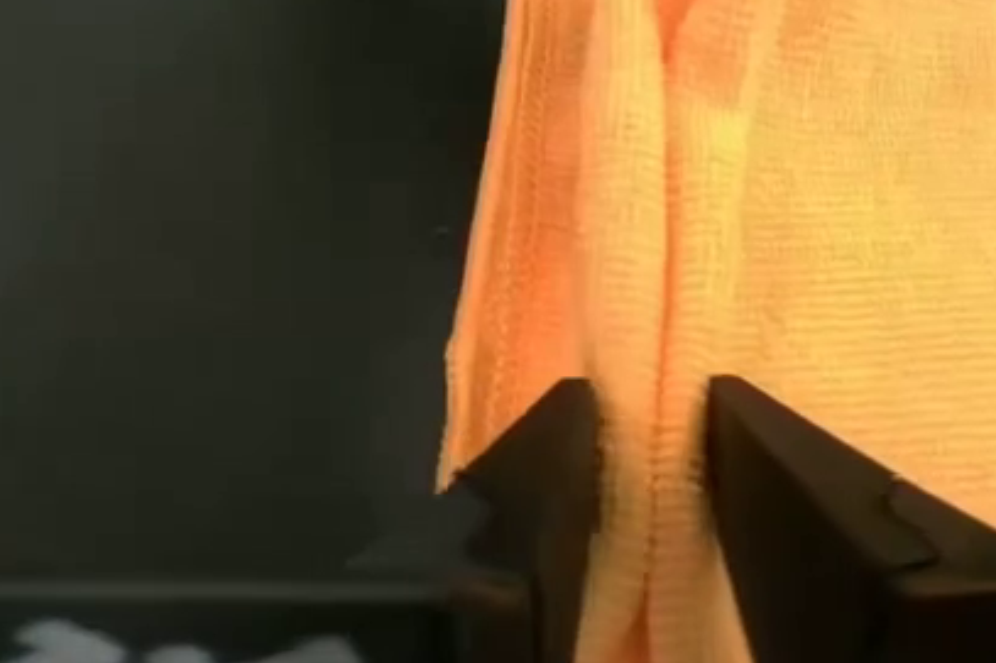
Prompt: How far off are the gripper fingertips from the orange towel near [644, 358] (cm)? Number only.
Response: 0.9

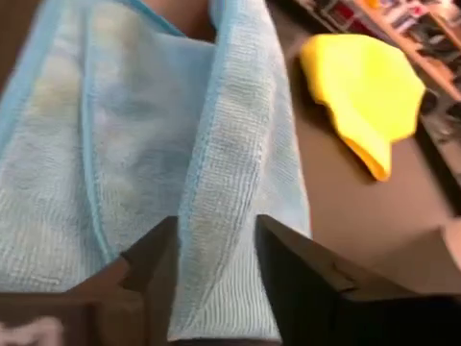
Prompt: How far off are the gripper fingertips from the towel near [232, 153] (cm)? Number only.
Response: 4.3

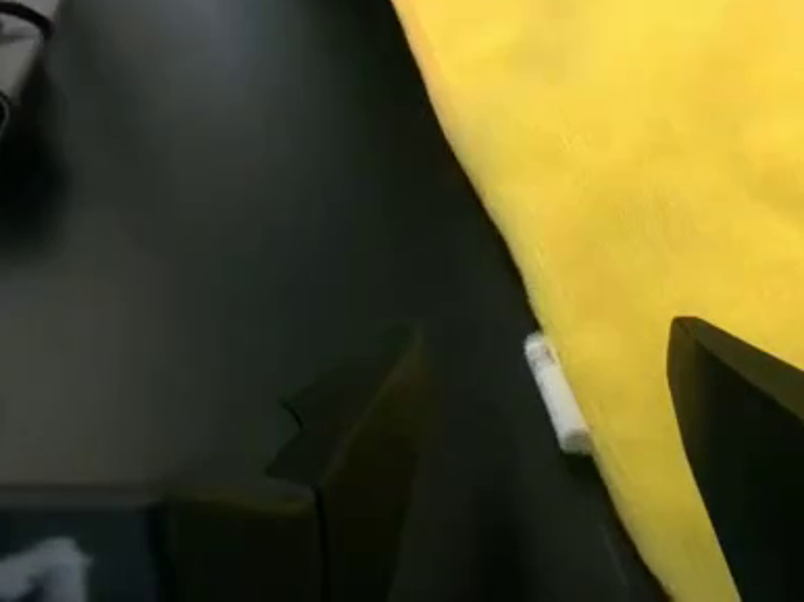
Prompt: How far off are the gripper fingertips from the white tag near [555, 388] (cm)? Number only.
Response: 3.0

